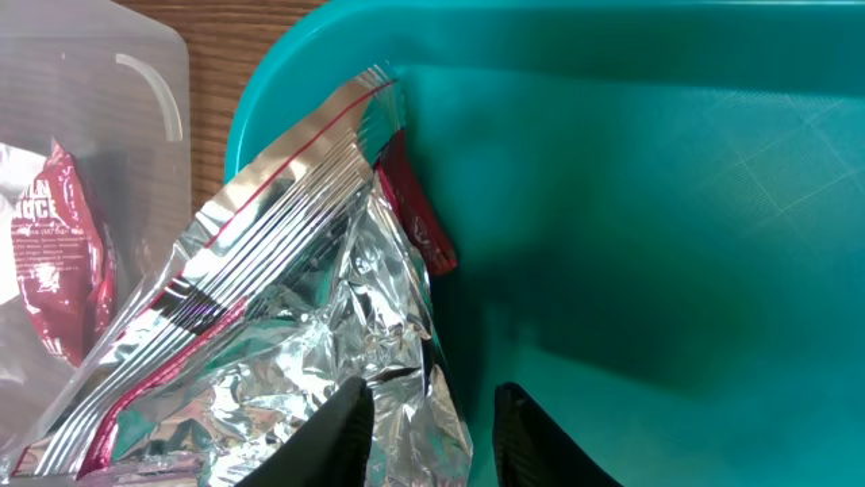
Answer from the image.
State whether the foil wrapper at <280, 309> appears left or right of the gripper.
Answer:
left
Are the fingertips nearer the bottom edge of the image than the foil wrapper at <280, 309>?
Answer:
yes
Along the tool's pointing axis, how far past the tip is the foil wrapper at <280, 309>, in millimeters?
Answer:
14
